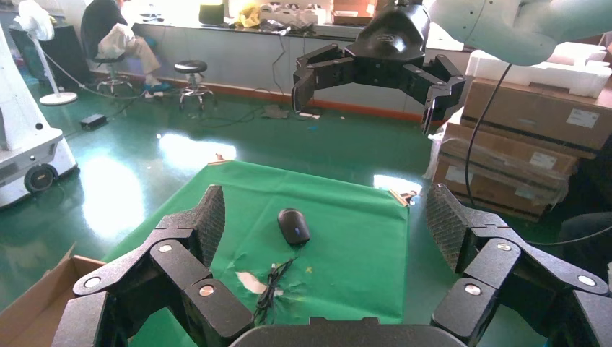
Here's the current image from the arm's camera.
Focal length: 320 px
A grasp on the black mouse near column 291, row 222 requires a jaw opening of about 0.059 m.
Straight-line distance, the box near column 30, row 318 to the black mouse near column 291, row 222: 0.489 m.
The box near column 30, row 318 appears at a camera distance of 0.517 m.
